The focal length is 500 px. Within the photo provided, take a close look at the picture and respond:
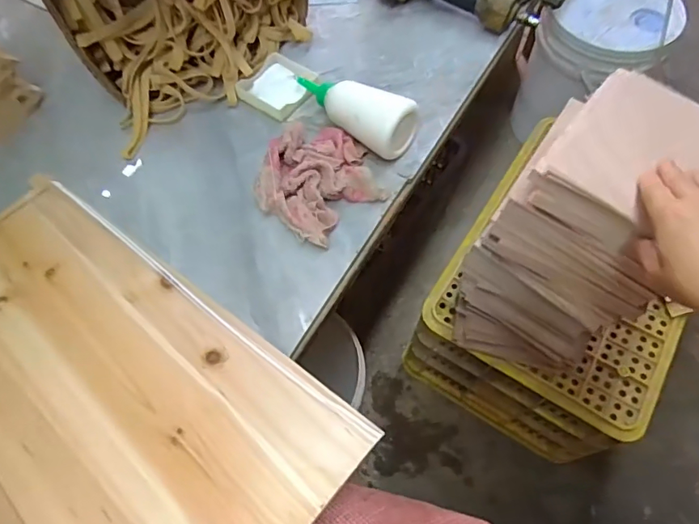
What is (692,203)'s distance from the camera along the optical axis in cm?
39.2

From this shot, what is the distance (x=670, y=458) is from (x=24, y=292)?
45.75 inches

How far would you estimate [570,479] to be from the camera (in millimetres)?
1027

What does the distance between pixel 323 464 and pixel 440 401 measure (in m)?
0.746

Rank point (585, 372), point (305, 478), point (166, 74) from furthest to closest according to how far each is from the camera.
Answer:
point (585, 372)
point (166, 74)
point (305, 478)

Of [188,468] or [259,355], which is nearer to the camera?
[188,468]

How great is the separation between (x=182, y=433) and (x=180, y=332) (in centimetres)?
8.7

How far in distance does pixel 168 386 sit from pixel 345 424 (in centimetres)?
15.3

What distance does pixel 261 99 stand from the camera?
579 millimetres

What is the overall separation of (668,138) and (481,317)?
358 millimetres

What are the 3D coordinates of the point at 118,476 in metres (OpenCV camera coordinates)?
(-0.182, 0.169, 0.390)

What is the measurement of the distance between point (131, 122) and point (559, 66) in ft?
3.260

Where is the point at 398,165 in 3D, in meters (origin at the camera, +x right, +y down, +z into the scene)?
(0.054, -0.107, 0.549)

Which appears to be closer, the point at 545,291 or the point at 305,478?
the point at 305,478

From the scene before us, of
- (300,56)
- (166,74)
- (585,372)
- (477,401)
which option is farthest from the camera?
(477,401)

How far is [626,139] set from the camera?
491 mm

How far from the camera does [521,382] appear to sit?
2.741 ft

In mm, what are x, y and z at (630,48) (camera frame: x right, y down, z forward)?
(609, -463, 1074)

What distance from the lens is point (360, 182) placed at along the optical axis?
0.515 m

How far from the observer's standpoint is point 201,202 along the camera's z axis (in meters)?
0.529

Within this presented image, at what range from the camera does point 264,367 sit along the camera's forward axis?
432 mm

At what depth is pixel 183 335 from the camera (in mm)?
441

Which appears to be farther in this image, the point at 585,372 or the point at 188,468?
the point at 585,372
